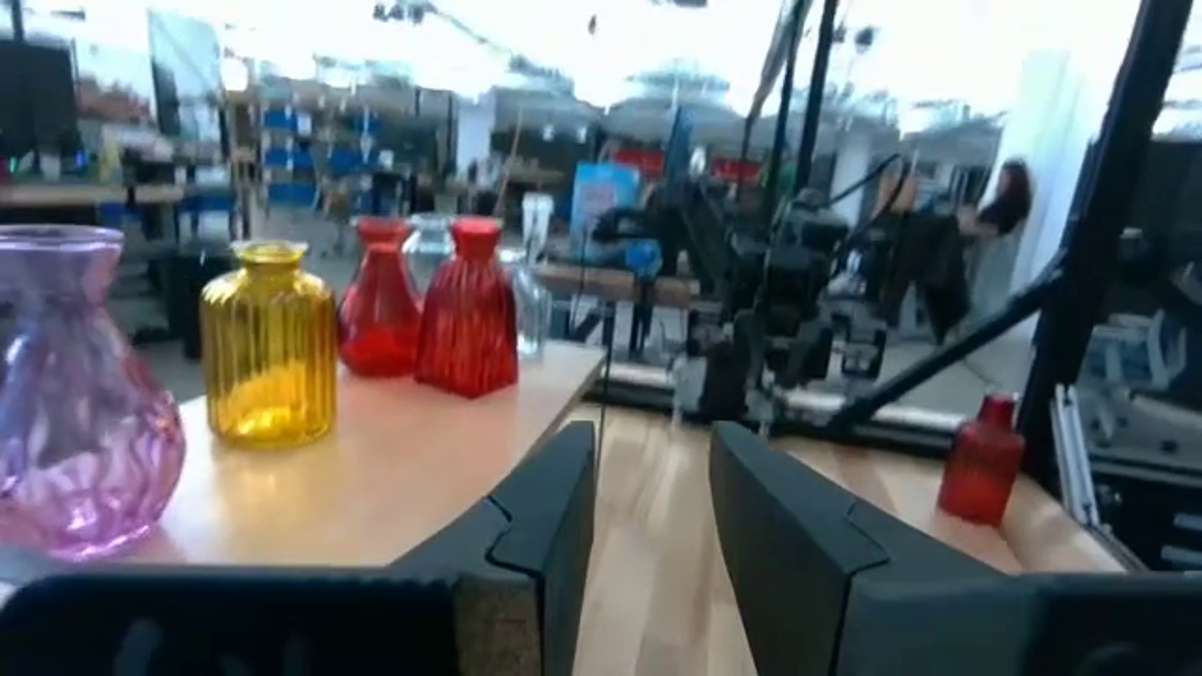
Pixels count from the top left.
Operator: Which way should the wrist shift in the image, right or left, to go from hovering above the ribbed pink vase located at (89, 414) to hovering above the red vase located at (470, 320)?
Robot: right
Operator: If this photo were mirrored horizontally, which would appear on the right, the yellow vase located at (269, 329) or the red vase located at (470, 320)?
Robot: the yellow vase
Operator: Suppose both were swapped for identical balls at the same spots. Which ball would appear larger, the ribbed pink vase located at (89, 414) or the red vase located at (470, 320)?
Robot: the ribbed pink vase
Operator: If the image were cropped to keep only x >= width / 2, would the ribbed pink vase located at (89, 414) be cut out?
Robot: yes
